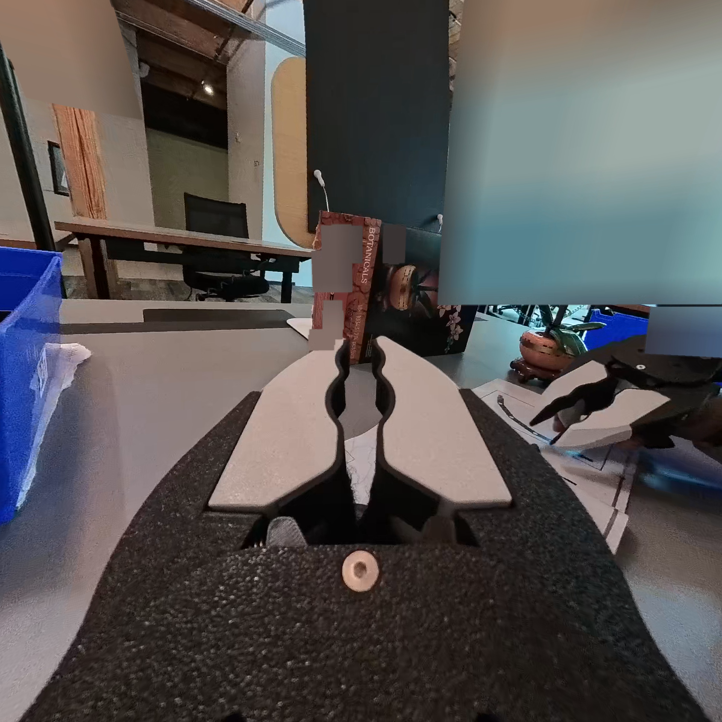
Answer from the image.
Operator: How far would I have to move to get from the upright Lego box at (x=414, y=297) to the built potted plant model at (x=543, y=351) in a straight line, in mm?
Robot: 200 mm
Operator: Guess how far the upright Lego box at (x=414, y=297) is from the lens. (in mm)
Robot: 441 mm
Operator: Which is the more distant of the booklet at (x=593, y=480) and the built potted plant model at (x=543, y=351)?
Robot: the built potted plant model
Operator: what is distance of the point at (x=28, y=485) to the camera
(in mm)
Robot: 176 mm
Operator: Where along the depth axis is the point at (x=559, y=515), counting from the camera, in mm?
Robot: 61 mm
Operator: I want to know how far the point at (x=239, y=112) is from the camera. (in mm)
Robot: 4719 mm
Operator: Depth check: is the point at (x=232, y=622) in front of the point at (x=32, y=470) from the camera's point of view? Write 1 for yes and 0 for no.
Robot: 1
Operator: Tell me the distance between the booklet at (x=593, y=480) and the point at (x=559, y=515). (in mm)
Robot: 269 mm
